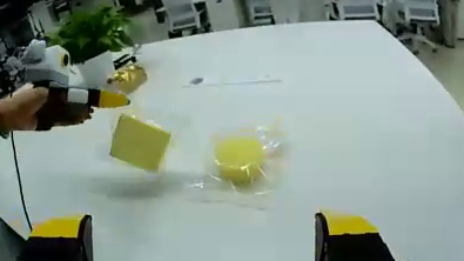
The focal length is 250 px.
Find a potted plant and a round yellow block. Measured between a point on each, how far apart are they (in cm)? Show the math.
Potted plant: at (92, 35), depth ≈ 83.6 cm
Round yellow block: at (239, 154), depth ≈ 37.3 cm
Difference across the image ≈ 58.1 cm
Depth difference = 83.6 - 37.3 = 46.3 cm
Distance = √(difference across the image² + depth difference²) = √(58.1² + 46.3²) = 74.3 cm
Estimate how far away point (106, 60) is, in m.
0.906
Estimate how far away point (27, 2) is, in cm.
428.4
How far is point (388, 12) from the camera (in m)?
2.552
